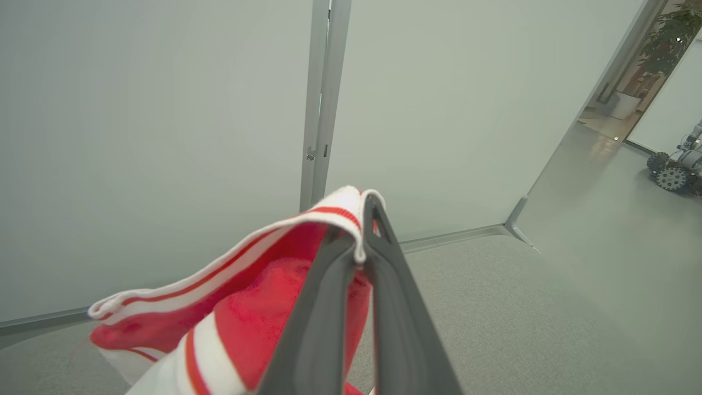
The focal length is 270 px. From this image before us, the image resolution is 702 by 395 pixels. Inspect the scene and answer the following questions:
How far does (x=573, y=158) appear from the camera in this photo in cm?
228.9

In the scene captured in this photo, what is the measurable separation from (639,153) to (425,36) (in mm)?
3562

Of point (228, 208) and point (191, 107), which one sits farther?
point (228, 208)

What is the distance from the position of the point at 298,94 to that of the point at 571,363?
70.8 centimetres

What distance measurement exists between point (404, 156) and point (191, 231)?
59.7cm

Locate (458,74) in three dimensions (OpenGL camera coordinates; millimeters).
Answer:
(279, 296, -684)

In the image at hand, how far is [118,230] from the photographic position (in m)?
0.568

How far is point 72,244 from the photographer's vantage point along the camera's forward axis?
543mm

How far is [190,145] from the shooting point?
528mm

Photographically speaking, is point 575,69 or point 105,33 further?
point 575,69

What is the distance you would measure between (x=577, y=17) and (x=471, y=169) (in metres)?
0.511

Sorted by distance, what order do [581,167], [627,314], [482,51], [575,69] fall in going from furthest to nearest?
[581,167] → [627,314] → [575,69] → [482,51]

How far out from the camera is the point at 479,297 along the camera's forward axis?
1.715 ft

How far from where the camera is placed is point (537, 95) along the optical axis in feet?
2.727

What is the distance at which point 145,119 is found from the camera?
47.0 cm

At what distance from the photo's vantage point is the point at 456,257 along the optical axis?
61.5cm

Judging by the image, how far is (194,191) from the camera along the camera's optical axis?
1.928ft

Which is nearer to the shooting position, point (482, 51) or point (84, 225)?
point (84, 225)

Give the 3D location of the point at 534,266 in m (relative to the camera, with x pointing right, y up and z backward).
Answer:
(0.442, -0.187, -0.631)

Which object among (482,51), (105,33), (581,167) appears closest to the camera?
(105,33)

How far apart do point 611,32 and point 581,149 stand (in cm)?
224.3

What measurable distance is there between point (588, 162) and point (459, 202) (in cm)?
207.9

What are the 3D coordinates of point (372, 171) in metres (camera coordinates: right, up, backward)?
(0.065, 0.049, -0.776)
